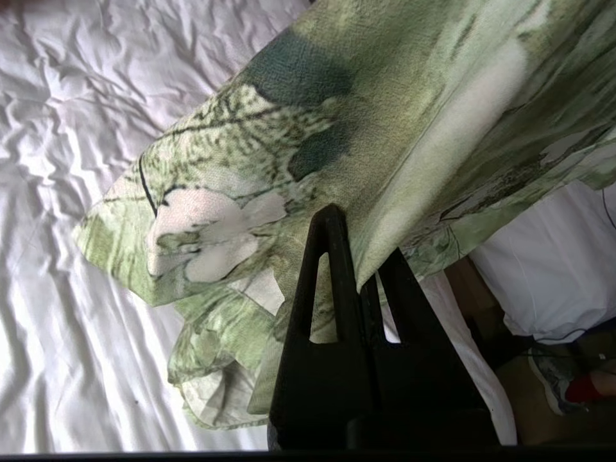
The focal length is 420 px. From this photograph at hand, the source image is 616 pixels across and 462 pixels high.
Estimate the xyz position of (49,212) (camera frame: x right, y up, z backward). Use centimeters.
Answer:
(-33.6, 2.4, -52.9)

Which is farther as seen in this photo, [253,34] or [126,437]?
[253,34]

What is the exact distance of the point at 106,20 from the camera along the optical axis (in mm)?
685

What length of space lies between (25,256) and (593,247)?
4.252 feet

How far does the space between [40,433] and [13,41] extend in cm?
54.6

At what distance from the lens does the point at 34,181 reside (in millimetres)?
538

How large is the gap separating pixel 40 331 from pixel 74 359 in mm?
50

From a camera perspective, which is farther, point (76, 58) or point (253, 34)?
point (253, 34)

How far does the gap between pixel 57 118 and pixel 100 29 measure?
0.631ft

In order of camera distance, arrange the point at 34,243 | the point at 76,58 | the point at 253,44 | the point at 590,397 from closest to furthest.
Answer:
the point at 34,243, the point at 76,58, the point at 253,44, the point at 590,397

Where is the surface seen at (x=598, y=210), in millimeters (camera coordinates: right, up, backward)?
(845, 59, -1184)

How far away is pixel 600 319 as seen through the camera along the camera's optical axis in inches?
43.84

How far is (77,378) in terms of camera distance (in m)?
0.471

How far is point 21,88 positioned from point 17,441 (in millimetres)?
465

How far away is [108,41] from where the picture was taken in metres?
0.671

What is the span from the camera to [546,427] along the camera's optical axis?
1.524 m

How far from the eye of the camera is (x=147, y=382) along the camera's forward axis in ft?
1.638

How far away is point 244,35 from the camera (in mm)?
809

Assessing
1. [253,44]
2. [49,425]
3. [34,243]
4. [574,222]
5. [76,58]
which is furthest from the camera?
[574,222]

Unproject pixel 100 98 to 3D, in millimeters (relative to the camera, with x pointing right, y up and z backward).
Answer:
(-318, 203, -627)

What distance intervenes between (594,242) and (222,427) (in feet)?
3.678

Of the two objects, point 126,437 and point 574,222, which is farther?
point 574,222

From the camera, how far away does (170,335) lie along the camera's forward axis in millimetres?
531
